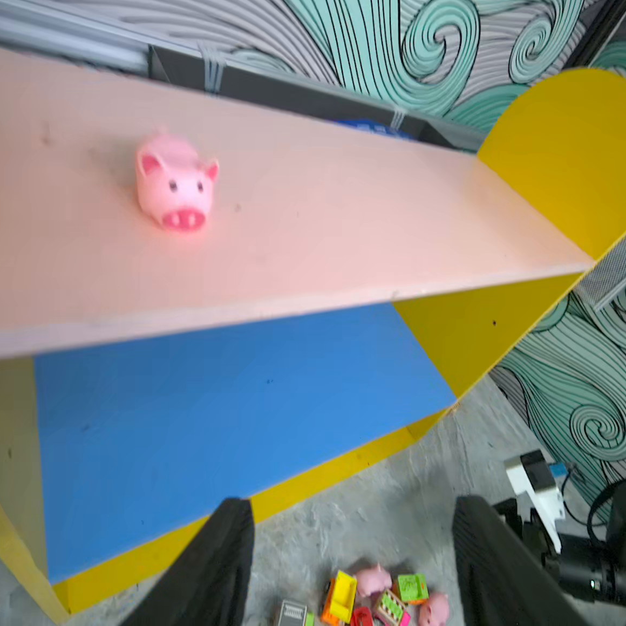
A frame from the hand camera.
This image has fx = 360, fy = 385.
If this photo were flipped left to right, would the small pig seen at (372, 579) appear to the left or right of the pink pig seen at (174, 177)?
left

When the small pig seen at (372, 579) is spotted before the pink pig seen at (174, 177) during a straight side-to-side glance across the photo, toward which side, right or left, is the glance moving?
left

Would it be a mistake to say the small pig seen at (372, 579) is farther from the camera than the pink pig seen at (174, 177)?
no

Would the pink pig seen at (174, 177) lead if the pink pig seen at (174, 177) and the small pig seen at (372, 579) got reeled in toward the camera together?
yes

